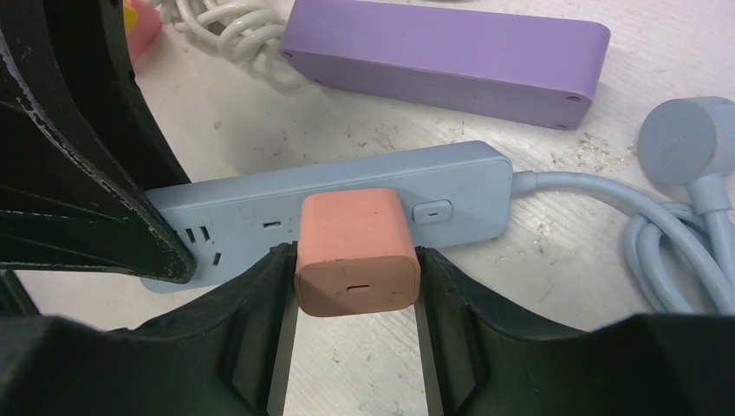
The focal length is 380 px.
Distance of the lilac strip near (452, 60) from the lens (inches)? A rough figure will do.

It's about 7 in away.

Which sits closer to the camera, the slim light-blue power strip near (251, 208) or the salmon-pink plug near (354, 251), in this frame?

The salmon-pink plug is closer to the camera.

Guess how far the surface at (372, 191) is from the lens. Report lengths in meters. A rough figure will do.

Roughly 0.15 m from the viewpoint.

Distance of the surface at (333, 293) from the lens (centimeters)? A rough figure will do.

13 cm.

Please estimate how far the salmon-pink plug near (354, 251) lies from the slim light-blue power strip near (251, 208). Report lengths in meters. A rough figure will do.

Just about 0.06 m.

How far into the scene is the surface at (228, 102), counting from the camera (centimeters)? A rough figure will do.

28 cm or so.

